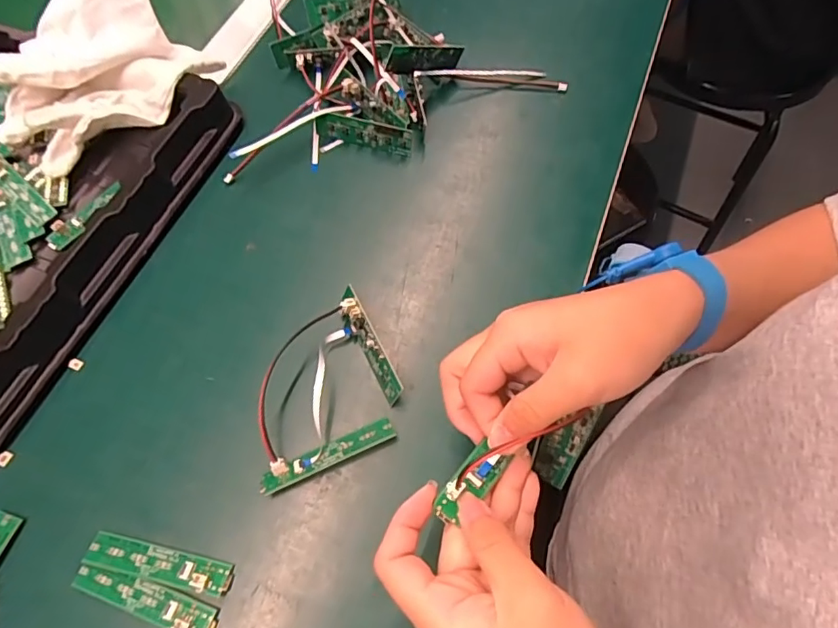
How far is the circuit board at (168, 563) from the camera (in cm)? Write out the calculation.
Edges: (88, 546), (231, 582)
Physical span ≈ 8.3 cm
Apparent span = √((231 − 88)² + (582 − 546)²) = 147 px
Focal length ≈ 520 px
Depth = focal length × physical span ÷ apparent span = 520 × 8.3 ÷ 147 = 29.4 cm
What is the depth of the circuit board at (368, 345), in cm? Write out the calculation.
Edges: (343, 294), (398, 400)
Physical span ≈ 7.8 cm
Apparent span = √((398 − 343)² + (400 − 294)²) = 119 px
Depth = focal length × physical span ÷ apparent span = 520 × 7.8 ÷ 119 = 34.1 cm
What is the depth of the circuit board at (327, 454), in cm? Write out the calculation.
Edges: (260, 487), (392, 425)
Physical span ≈ 8.9 cm
Apparent span = √((392 − 260)² + (487 − 425)²) = 146 px
Depth = focal length × physical span ÷ apparent span = 520 × 8.9 ÷ 146 = 31.7 cm
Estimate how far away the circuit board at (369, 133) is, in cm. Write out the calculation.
Edges: (316, 124), (412, 143)
Physical span ≈ 7.9 cm
Apparent span = √((412 − 316)² + (143 − 124)²) = 98 px
Depth = focal length × physical span ÷ apparent span = 520 × 7.9 ÷ 98 = 41.9 cm
